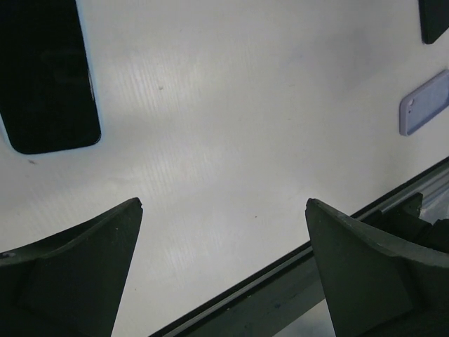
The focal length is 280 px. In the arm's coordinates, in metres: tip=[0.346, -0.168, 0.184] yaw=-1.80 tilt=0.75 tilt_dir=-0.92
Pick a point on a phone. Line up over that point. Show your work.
Phone: at (49, 114)
Spot straight below the gripper: (143, 145)
Gap right in the image ≈ -0.077 m
Gap up in the image ≈ 0.038 m
Image right, in the arm's axes = (cos(yaw), sin(yaw)) = (cos(-1.80), sin(-1.80)) = (-0.227, -0.974)
Image up, in the arm's axes = (-sin(yaw), cos(yaw)) = (0.974, -0.227)
Move = gap right * image right + gap up * image up = -0.077 * (-0.227, -0.974) + 0.038 * (0.974, -0.227) = (0.054, 0.066) m
Target = tip + move = (0.346, -0.168) + (0.054, 0.066) = (0.400, -0.102) m
Length of the move = sqrt(0.054^2 + 0.066^2) = 0.085 m
Lined up before the move (within 0.02 m)? 0.085 >= 0.02, so no
